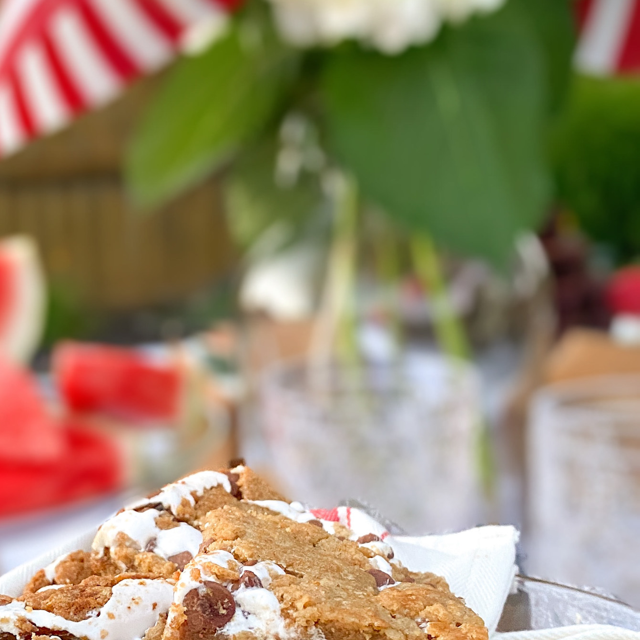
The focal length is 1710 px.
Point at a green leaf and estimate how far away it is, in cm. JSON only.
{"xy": [448, 132], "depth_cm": 65.6}
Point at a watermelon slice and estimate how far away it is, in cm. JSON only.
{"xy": [119, 381], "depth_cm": 94.4}
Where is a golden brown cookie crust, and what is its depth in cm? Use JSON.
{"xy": [344, 613], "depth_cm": 36.8}
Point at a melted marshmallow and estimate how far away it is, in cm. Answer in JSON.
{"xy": [97, 627], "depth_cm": 38.3}
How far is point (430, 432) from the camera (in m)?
0.728
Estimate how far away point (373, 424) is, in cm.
73.6
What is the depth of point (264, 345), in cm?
77.6
